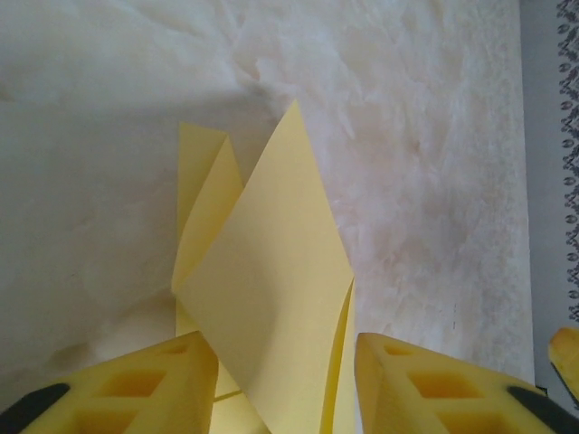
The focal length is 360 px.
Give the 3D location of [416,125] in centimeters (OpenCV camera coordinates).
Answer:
(9.5, -6.8, 25.3)

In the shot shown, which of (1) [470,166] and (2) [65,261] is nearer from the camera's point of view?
(2) [65,261]

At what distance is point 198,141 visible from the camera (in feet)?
0.407

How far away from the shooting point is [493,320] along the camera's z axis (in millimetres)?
378

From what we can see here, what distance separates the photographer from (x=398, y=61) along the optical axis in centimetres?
23.5

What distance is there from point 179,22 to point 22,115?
0.197 feet

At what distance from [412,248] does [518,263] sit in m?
0.324

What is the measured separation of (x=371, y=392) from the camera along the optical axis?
0.263 ft

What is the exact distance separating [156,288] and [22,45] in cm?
7.4

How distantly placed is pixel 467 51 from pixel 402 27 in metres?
0.143

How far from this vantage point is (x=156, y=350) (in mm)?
79

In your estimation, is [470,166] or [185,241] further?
[470,166]

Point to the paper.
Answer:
[261,298]

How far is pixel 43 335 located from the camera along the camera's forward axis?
9.0cm

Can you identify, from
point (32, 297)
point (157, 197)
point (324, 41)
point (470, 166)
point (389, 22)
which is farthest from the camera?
point (470, 166)

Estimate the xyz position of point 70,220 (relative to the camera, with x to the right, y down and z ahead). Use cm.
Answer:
(-5.7, 0.0, 9.5)

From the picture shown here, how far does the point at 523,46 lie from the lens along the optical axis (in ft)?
1.924

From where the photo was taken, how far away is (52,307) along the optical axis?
9.1cm
